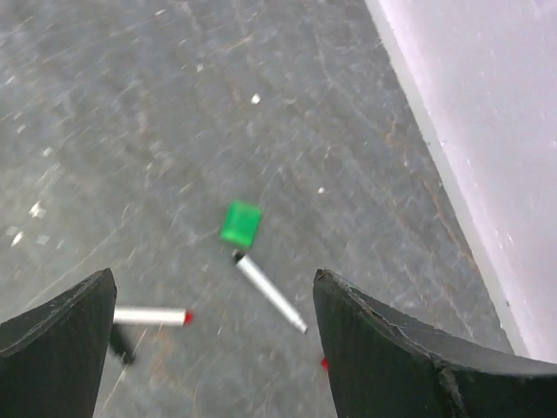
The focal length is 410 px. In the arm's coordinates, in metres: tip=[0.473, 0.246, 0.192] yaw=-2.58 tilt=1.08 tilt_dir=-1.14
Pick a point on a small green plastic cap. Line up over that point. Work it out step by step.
Small green plastic cap: at (238, 230)
Going straight down, the gripper lands at: (159, 292)
Offset right in the picture: about 0.060 m
Offset up in the picture: about 0.048 m
Picture right, in the arm's axes = (cos(yaw), sin(yaw)) = (cos(-2.58), sin(-2.58)) = (-0.846, -0.533)
Picture up, in the arm's axes = (-sin(yaw), cos(yaw)) = (0.533, -0.846)
Move = offset right * picture right + offset up * picture up = 0.060 * (-0.846, -0.533) + 0.048 * (0.533, -0.846) = (-0.025, -0.073) m
New position = tip + move = (0.473, 0.246) + (-0.025, -0.073) = (0.448, 0.173) m
Distance to move = sqrt((-0.025)^2 + (-0.073)^2) = 0.077 m
Already lined up (within 0.02 m)? 0.077 >= 0.02, so no
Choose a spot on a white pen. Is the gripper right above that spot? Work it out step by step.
White pen: at (246, 266)
Going straight down, the gripper lands at: (159, 292)
Offset right in the picture: about 0.067 m
Offset up in the picture: about 0.020 m
Picture right, in the arm's axes = (cos(yaw), sin(yaw)) = (cos(-2.58), sin(-2.58)) = (-0.846, -0.533)
Picture up, in the arm's axes = (-sin(yaw), cos(yaw)) = (0.533, -0.846)
Move = offset right * picture right + offset up * picture up = 0.067 * (-0.846, -0.533) + 0.020 * (0.533, -0.846) = (-0.046, -0.053) m
New position = tip + move = (0.473, 0.246) + (-0.046, -0.053) = (0.427, 0.193) m
Distance to move = sqrt((-0.046)^2 + (-0.053)^2) = 0.070 m
Lined up (within 0.02 m)? 0.070 >= 0.02, so no
